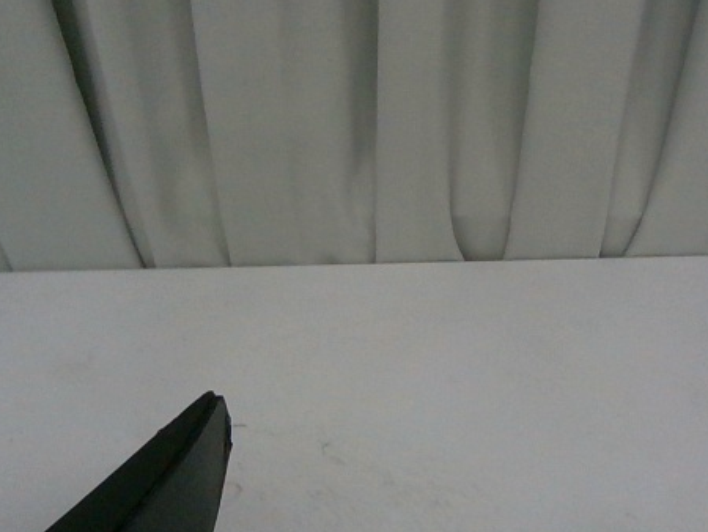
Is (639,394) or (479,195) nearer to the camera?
(639,394)

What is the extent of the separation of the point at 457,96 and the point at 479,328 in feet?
0.66

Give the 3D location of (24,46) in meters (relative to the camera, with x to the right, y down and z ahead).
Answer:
(-0.262, -0.175, 0.514)

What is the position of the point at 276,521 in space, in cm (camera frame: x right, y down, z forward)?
(-4.7, 15.8, 39.2)

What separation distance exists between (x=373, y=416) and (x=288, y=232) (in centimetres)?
22.1

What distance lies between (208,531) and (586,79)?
1.566 ft

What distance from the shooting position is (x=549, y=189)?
0.56 m

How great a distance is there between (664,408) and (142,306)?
0.46m

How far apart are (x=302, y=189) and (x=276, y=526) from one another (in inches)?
11.71

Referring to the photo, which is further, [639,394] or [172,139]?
[172,139]

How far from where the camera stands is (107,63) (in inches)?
20.35

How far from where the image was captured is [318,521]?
39.0cm

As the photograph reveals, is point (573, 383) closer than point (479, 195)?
Yes

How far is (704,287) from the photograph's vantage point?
580 mm

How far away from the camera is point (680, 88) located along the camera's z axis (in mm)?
495

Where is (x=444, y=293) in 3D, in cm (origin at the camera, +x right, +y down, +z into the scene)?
(8.7, 2.6, 59.8)

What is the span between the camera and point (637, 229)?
0.60 metres

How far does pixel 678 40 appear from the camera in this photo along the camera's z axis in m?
0.48

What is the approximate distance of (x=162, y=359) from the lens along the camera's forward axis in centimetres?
53.6

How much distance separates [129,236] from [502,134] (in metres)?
0.38

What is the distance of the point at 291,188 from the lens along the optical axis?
577 mm
